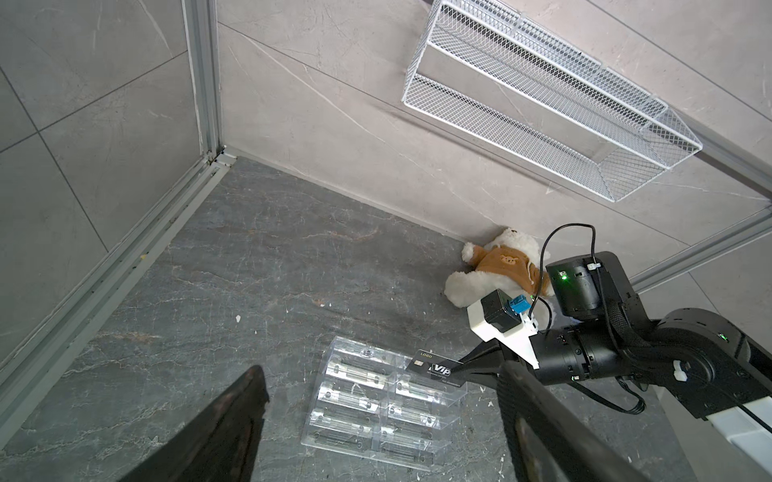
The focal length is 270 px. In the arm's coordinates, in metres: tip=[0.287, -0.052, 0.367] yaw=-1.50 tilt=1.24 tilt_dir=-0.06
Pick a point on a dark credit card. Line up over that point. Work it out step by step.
Dark credit card: at (435, 367)
Spot straight below the gripper: (282, 468)
Offset right in the picture ≈ 0.170 m
Offset up in the picture ≈ 0.095 m
Picture right, in the arm's axes = (cos(yaw), sin(yaw)) = (cos(-1.50), sin(-1.50)) = (0.071, -0.997)
Picture up, in the arm's axes = (-sin(yaw), cos(yaw)) = (0.997, 0.071)
Move = offset right * picture right + offset up * picture up = 0.170 * (0.071, -0.997) + 0.095 * (0.997, 0.071) = (0.107, -0.163) m
Target = tip + move = (0.287, -0.052) + (0.107, -0.163) = (0.394, -0.215) m
Distance to move = sqrt(0.107^2 + (-0.163)^2) = 0.195 m
Lined up already (within 0.02 m)? 0.195 >= 0.02, so no
